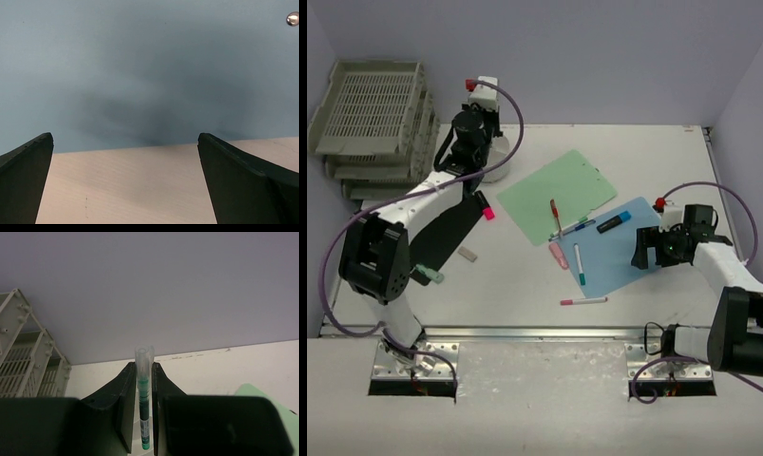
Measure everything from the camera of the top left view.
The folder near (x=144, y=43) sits 7 cm from the gripper's fingertips.
